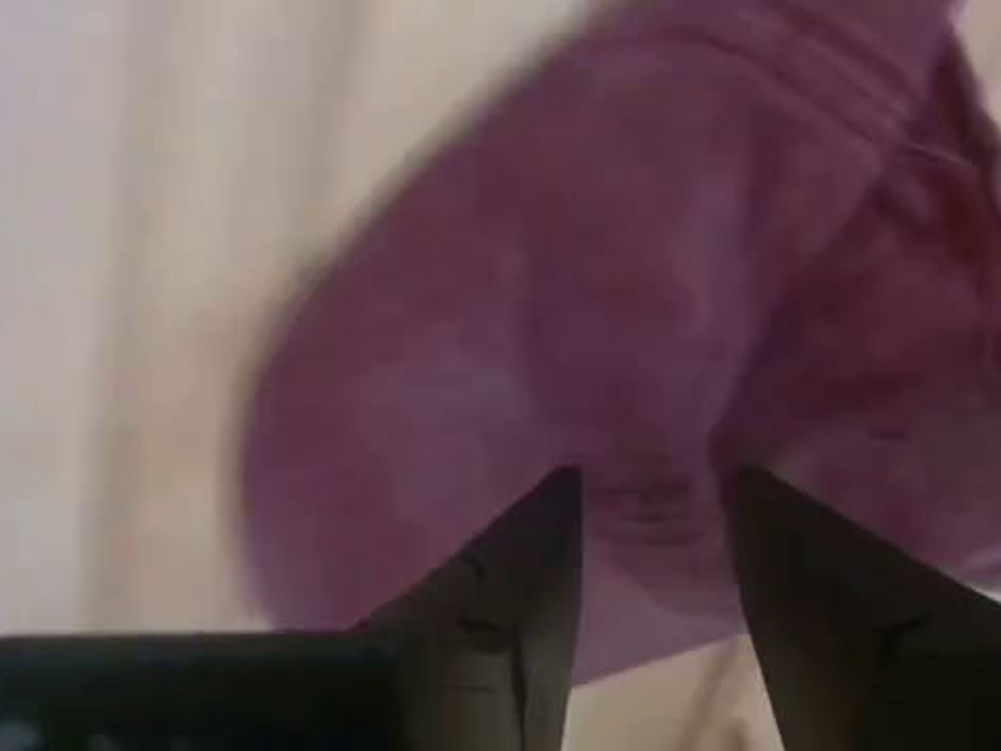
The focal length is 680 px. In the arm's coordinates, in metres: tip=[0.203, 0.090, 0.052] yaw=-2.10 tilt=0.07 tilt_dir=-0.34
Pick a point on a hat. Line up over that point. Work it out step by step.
Hat: pixel (774, 313)
Spot straight below the gripper: (651, 409)
Error right in the image ≈ 0.028 m
Error up in the image ≈ 0.019 m
Image right, in the arm's axes = (cos(yaw), sin(yaw)) = (cos(-2.10), sin(-2.10)) = (-0.505, -0.863)
Image up, in the arm's axes = (-sin(yaw), cos(yaw)) = (0.863, -0.505)
Move = error right × image right + error up × image up = 0.028 × (-0.505, -0.863) + 0.019 × (0.863, -0.505) = (0.002, -0.034) m
Target = tip + move = (0.203, 0.090) + (0.002, -0.034) = (0.205, 0.056) m
Length of the move = √(0.002² + (-0.034)²) = 0.034 m
Lined up to begin with (within 0.02 m)? 0.034 ≥ 0.02, so no
